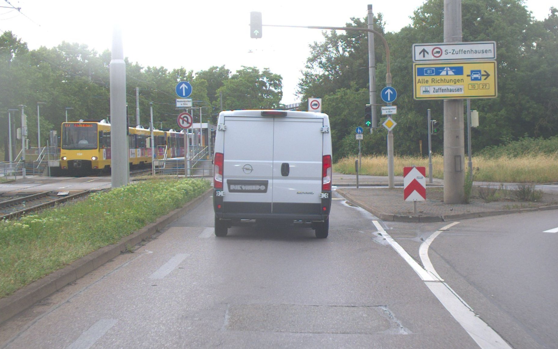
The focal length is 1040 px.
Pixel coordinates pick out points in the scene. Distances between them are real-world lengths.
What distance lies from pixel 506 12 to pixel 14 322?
6646cm

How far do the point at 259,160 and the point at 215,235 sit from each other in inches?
67.6

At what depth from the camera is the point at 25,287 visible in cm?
1002

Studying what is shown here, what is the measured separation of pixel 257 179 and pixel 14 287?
7530 mm

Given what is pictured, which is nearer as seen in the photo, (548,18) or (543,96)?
(543,96)

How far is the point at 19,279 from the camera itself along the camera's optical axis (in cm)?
1040

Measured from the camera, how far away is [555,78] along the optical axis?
226 ft

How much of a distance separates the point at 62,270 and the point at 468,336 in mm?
5003

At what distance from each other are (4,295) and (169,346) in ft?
6.93

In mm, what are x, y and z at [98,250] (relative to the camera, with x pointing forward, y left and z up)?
(13614, 2365, -988)

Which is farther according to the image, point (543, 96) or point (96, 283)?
point (543, 96)

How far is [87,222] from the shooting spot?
1669 centimetres

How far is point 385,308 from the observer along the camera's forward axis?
33.1ft

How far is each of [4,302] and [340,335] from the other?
297 cm

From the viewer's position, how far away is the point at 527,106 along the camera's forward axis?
69.6m

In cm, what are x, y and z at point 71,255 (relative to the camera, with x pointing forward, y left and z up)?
(1271, 254, -98)

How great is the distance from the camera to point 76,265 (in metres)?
12.1

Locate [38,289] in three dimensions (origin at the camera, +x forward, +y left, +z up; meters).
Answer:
(10.04, 2.33, -1.11)

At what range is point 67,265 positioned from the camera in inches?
469

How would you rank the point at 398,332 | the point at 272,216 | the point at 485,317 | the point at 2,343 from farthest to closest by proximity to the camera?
the point at 272,216, the point at 485,317, the point at 398,332, the point at 2,343

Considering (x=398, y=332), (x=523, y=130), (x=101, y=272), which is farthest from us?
(x=523, y=130)

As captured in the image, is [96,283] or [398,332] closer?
[398,332]

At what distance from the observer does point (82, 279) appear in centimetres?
1186
